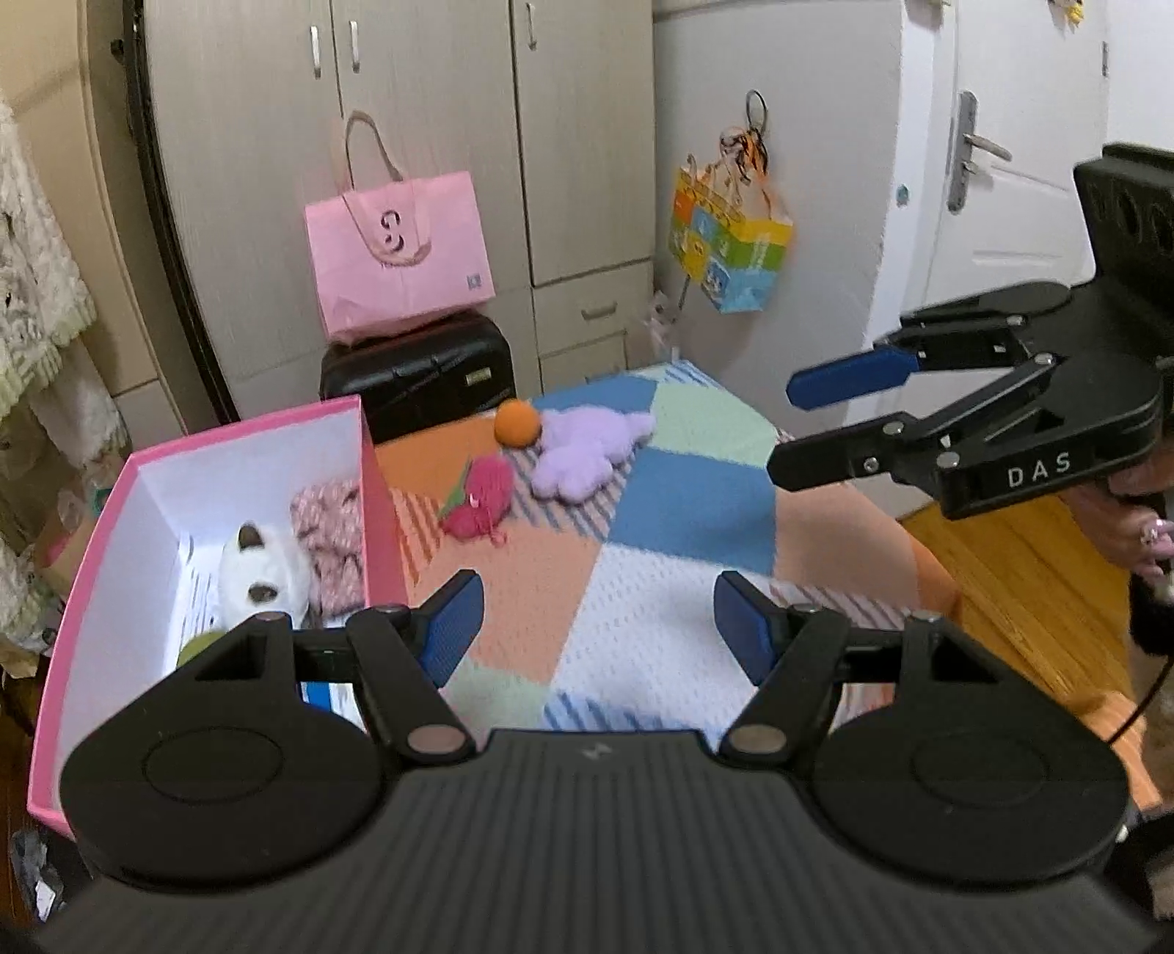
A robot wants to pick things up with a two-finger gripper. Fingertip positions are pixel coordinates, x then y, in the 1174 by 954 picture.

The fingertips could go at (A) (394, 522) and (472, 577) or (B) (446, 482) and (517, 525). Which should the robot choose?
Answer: B

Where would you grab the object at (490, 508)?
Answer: [[446, 487], [514, 522]]

